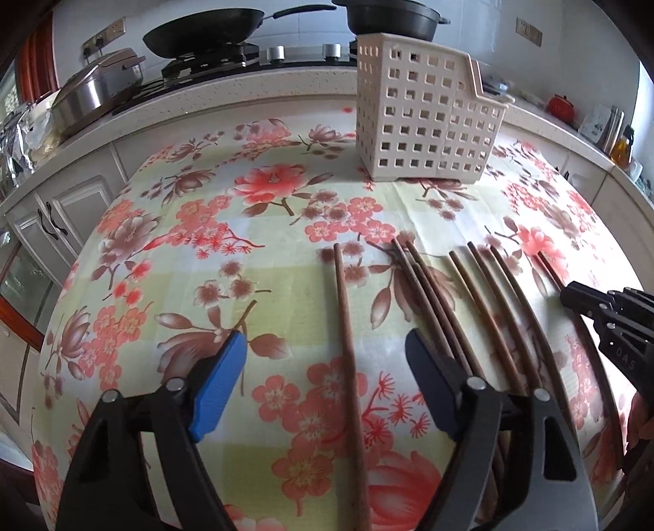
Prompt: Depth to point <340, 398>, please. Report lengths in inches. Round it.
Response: 5

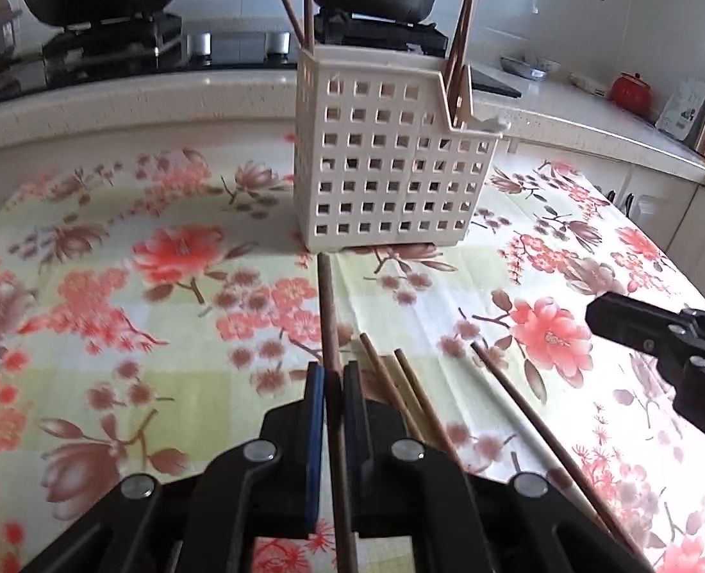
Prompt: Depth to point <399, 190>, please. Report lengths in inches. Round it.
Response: 11

